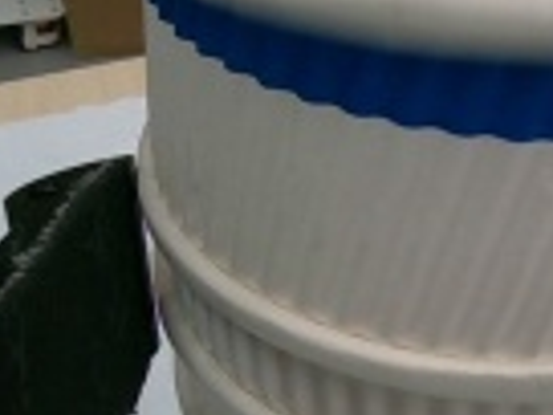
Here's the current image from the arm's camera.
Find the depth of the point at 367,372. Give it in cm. 6.5 cm.
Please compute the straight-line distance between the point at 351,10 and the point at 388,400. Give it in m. 0.031 m.
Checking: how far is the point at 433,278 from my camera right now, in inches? 2.4 in.
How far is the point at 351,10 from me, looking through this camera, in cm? 5.2 cm.
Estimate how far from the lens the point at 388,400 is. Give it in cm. 6.7 cm.
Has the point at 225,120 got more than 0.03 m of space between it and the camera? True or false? True.
